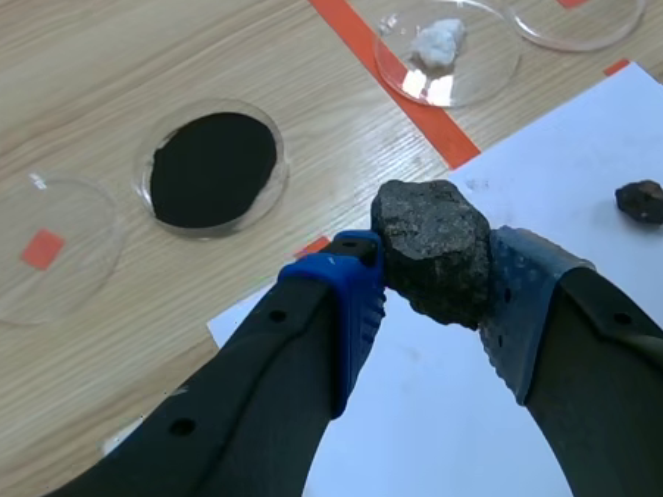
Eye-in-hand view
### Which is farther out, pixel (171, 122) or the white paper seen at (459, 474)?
pixel (171, 122)

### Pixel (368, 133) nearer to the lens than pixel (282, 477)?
no

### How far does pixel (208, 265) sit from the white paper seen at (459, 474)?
166 millimetres

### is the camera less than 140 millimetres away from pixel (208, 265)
no

